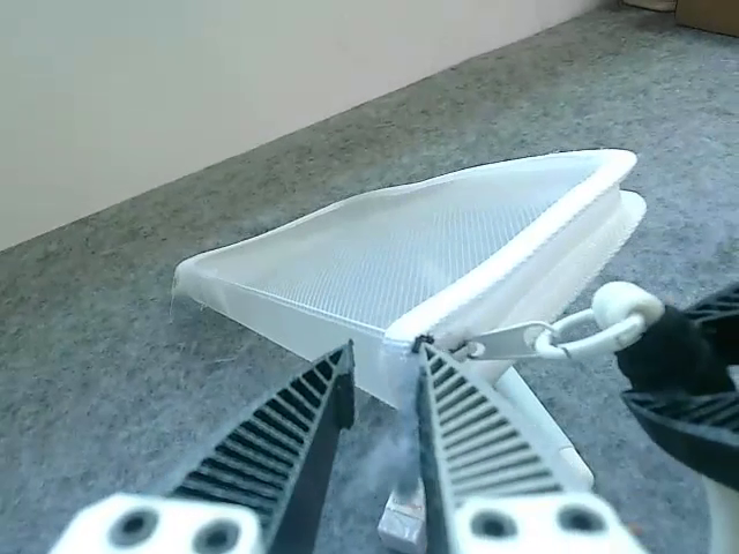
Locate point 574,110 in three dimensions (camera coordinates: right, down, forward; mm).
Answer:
(166, -134, 420)

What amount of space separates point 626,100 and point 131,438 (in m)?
0.418

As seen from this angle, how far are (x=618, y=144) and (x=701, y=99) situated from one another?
0.267ft

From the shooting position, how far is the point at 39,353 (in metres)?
0.334

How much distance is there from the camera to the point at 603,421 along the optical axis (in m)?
0.233

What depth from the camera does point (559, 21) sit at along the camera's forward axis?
0.564 meters

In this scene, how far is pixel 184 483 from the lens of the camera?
0.083m

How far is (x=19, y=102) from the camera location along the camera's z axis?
0.373 metres

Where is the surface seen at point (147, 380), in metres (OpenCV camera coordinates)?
(-0.125, 0.059, 0.298)

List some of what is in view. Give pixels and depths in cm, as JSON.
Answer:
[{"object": "pale wall", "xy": [174, 94], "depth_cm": 42.1}]

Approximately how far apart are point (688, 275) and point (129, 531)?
0.286 metres

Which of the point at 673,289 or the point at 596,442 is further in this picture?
the point at 673,289

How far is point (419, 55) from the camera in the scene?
1.675 feet

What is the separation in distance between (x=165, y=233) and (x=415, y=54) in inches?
11.42

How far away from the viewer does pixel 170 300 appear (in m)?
0.348

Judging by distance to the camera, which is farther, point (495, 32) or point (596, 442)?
point (495, 32)

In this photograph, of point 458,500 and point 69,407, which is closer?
point 458,500

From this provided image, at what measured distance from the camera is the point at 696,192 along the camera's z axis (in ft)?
1.037
